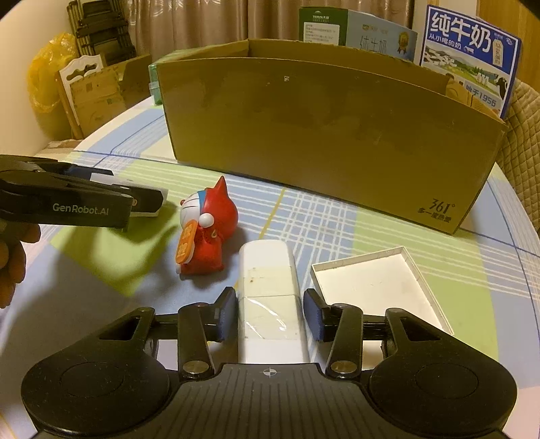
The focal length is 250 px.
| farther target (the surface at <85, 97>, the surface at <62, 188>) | surface at <85, 97> |
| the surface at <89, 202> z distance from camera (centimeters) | 10.7 |
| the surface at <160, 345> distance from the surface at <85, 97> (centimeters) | 132.9 |
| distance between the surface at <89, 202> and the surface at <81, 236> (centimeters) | 14.0 |
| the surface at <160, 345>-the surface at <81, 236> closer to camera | surface at <160, 345> |
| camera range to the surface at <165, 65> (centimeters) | 19.6 |
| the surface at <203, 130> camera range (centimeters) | 24.2 |
